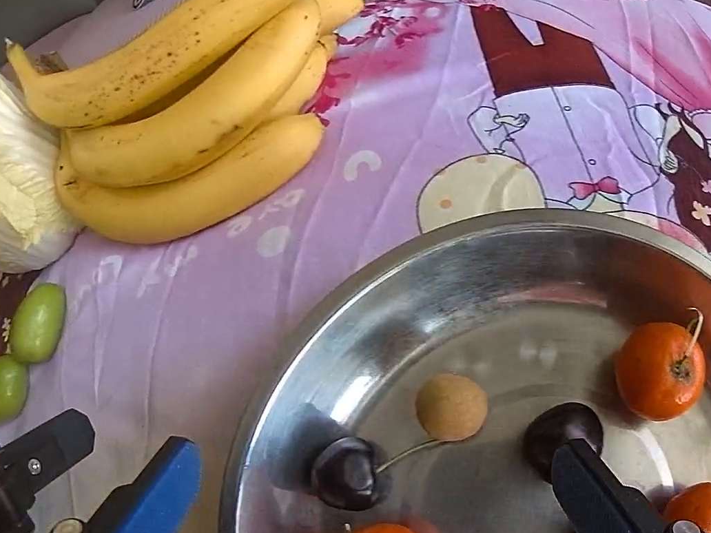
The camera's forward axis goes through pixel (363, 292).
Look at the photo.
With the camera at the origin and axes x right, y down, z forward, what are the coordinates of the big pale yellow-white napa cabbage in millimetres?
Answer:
(-188, -49, 163)
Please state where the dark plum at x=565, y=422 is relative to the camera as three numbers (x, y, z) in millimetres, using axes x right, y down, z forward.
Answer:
(68, 38, 135)
